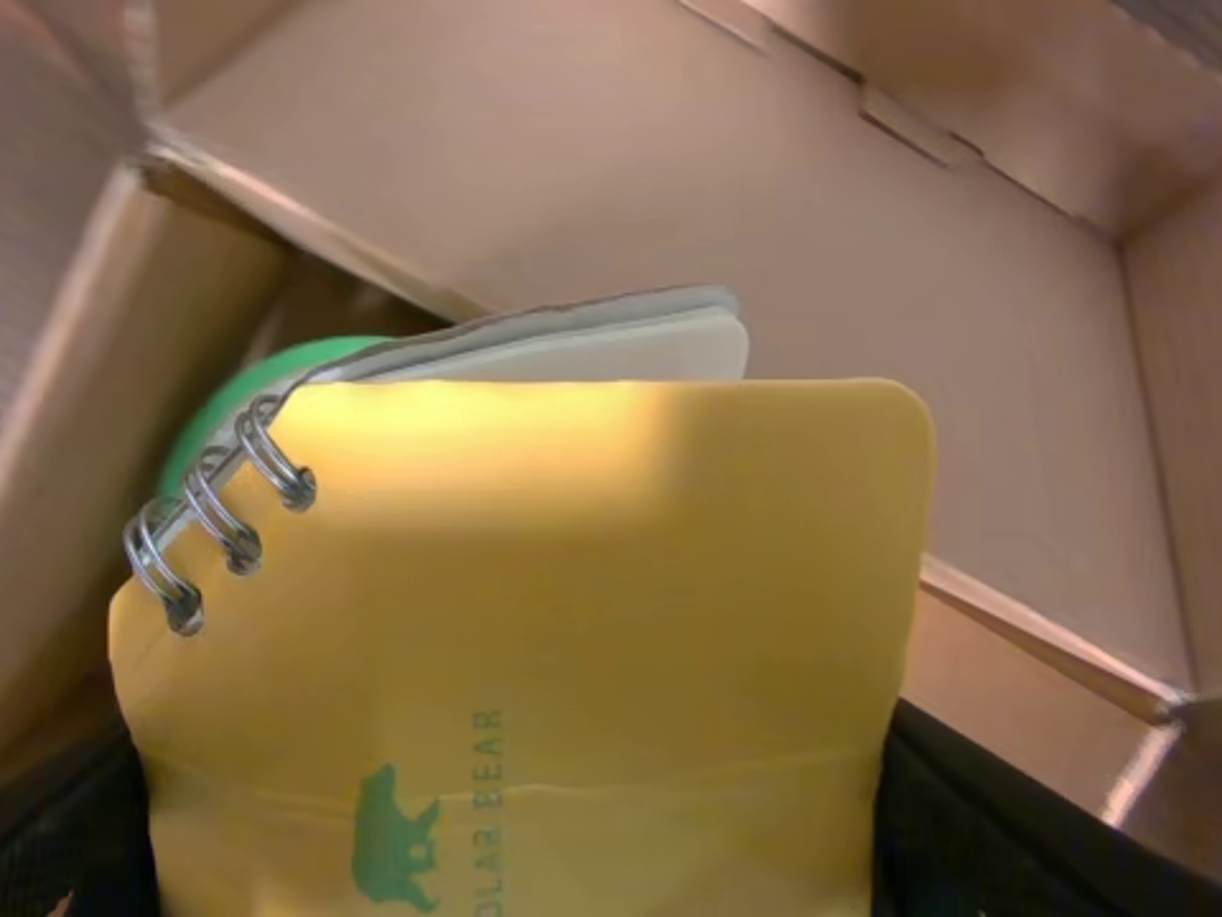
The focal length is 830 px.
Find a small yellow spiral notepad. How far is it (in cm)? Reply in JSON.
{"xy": [523, 704], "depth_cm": 8.6}
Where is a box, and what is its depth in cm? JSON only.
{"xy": [986, 199], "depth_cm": 20.8}
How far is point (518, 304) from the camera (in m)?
0.129
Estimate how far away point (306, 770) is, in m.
0.086
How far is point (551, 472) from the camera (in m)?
0.082
